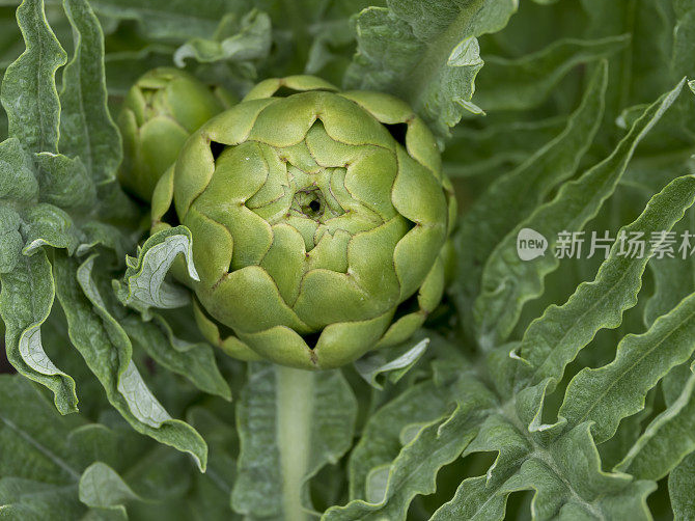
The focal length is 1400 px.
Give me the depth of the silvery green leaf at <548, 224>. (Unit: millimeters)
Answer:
501
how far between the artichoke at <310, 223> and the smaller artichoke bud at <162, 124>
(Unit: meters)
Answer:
0.077
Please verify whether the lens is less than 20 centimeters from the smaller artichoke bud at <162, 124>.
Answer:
No
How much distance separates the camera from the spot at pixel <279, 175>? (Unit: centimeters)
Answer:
45.0
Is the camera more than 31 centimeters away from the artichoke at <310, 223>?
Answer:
Yes
